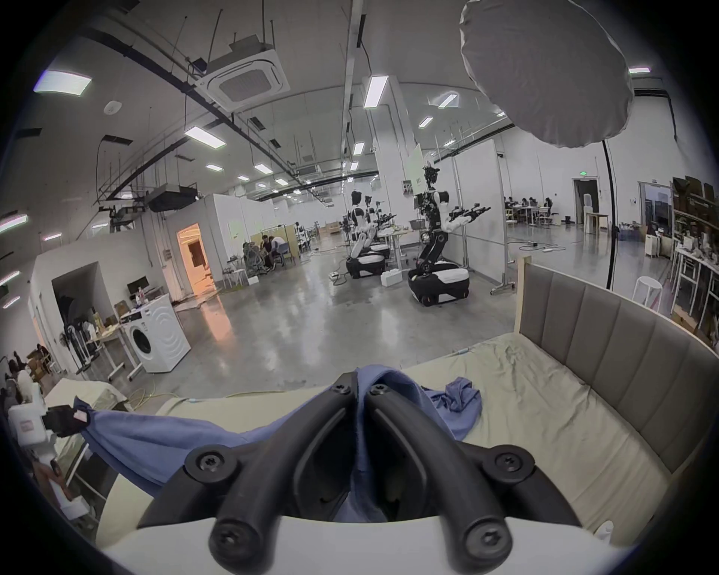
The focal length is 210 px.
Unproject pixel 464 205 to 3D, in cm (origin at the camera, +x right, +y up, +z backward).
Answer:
(153.2, 120.3, -271.3)

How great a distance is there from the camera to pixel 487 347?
2.753ft

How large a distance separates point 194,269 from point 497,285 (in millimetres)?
8455

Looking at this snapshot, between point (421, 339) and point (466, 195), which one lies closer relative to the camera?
point (421, 339)

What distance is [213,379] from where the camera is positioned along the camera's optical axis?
5.519 feet

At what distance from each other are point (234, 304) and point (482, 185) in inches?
190.90

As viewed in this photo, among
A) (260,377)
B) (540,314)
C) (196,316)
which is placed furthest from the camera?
(196,316)

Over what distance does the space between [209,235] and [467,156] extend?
7.17m

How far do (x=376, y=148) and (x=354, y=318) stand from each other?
4.96 meters

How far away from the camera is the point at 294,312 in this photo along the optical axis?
9.774ft

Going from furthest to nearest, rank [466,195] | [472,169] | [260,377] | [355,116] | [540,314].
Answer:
1. [355,116]
2. [466,195]
3. [472,169]
4. [260,377]
5. [540,314]

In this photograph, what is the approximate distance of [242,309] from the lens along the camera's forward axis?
11.777 feet

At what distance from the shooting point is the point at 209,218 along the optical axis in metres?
5.49

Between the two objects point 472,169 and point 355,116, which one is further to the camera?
point 355,116

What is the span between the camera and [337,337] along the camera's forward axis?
2114mm

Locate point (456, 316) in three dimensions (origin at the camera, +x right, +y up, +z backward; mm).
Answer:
(985, -289, -2010)

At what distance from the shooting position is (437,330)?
1.86 metres

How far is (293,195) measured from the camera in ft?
22.14

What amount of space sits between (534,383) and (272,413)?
1.02 meters

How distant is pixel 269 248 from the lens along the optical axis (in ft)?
20.78

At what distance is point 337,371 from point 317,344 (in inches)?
20.85

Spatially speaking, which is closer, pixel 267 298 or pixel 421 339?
pixel 421 339

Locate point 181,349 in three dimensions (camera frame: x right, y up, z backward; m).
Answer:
(-2.349, -0.814, -2.086)
